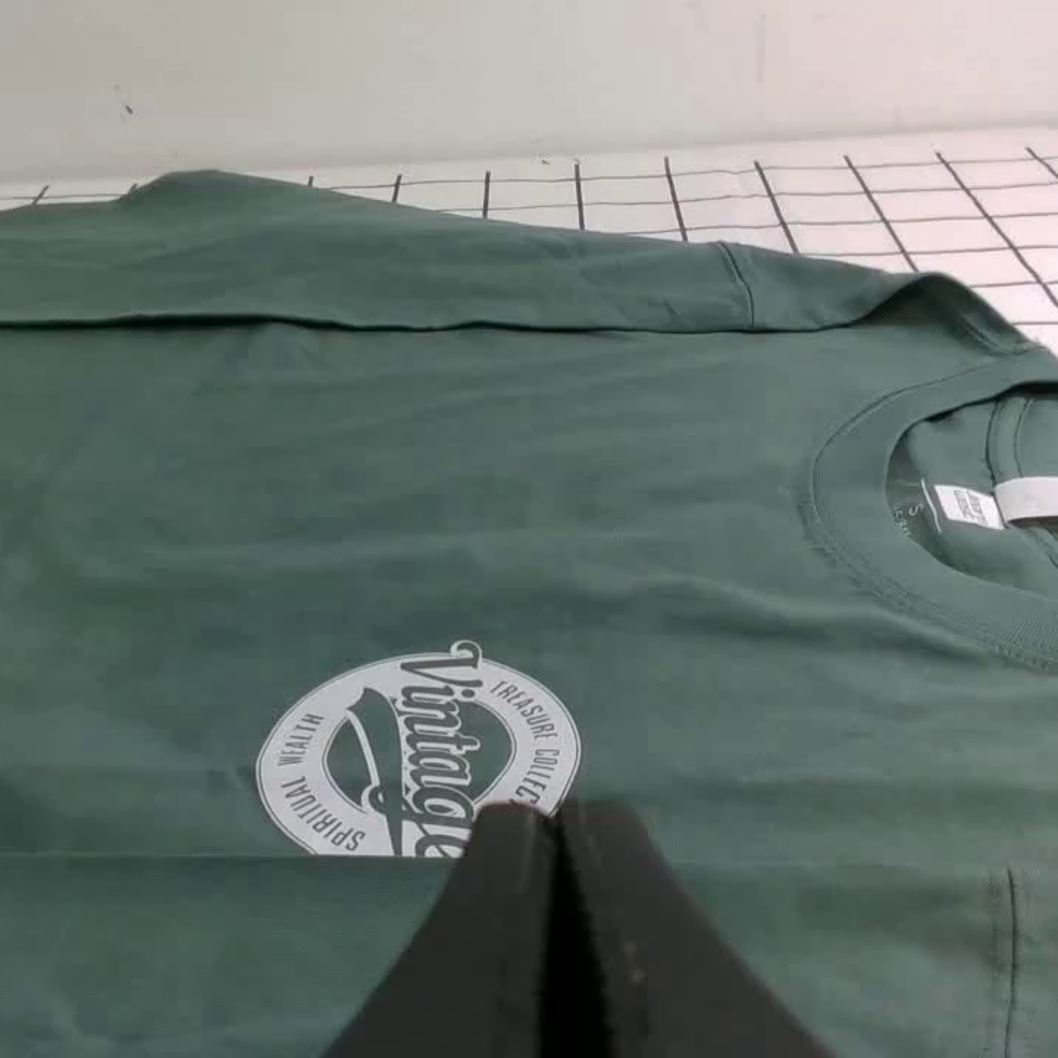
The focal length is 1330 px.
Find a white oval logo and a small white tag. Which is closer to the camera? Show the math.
White oval logo: at (420, 754), depth: about 33.1 cm
Small white tag: at (966, 509), depth: about 40.8 cm
Depths: 33.1 < 40.8
Closer: white oval logo
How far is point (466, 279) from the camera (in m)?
0.54
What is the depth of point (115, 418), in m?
0.48
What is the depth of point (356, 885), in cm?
29.7
